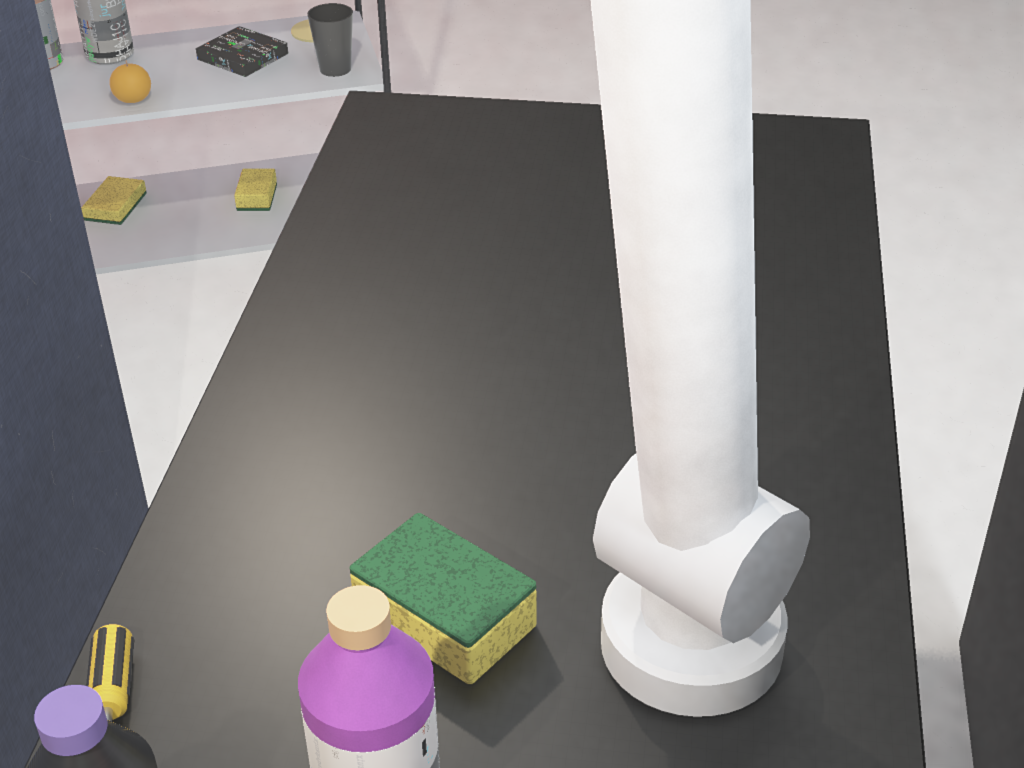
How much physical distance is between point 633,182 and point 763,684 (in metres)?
0.36

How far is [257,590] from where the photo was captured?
95.4 centimetres

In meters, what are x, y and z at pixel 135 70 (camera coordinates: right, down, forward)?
(-0.587, -0.489, 2.344)

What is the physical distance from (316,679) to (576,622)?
0.782ft

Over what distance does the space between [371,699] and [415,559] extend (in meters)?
0.20

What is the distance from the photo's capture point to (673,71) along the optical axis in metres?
0.59

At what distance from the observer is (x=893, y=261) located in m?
2.50

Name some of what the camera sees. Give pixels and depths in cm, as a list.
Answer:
- sponge [449, 595]: 89.5 cm

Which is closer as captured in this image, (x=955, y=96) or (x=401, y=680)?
(x=401, y=680)

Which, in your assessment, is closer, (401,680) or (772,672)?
(401,680)

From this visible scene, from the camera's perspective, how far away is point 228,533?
99.5 cm

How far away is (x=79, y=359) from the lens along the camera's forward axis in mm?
1657

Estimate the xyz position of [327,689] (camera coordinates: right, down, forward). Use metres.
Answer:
(-0.089, 0.148, 0.727)

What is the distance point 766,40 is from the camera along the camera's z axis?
3152 millimetres

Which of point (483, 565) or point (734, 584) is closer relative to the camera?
point (734, 584)

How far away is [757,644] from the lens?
34.14 inches

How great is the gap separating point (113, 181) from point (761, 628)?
2041 millimetres

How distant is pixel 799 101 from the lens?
9.651ft
